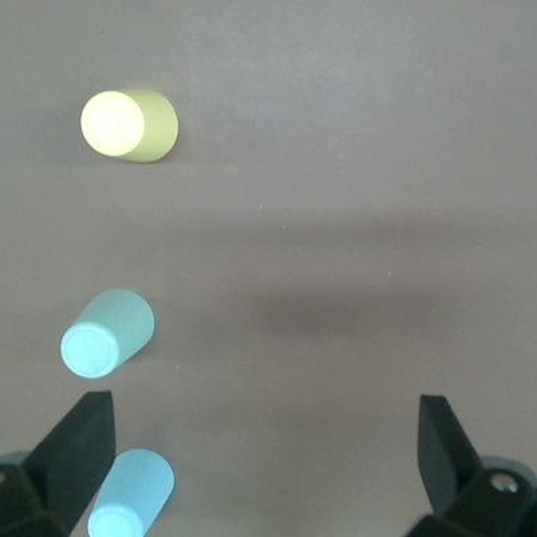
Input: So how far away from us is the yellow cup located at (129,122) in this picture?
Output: roughly 45.2 centimetres
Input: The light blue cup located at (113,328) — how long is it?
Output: roughly 9.9 centimetres
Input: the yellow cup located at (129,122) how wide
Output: roughly 6.3 centimetres
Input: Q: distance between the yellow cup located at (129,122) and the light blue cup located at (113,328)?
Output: roughly 19.6 centimetres
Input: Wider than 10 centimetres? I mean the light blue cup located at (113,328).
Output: no
